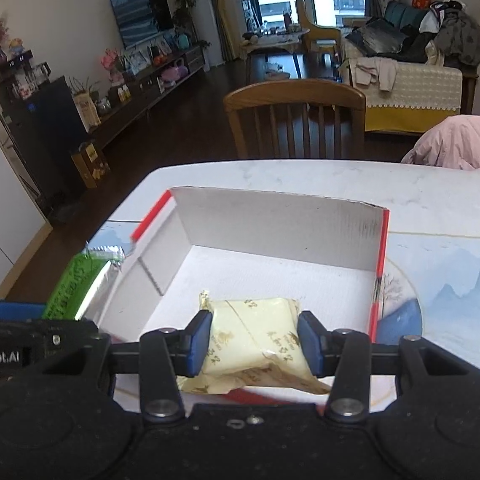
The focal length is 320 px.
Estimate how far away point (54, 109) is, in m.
1.803
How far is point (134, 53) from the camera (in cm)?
293.4
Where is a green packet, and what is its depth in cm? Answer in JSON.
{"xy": [81, 281], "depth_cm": 19.2}
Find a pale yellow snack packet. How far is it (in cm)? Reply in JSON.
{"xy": [251, 336], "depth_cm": 13.3}
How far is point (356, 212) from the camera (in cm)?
33.5
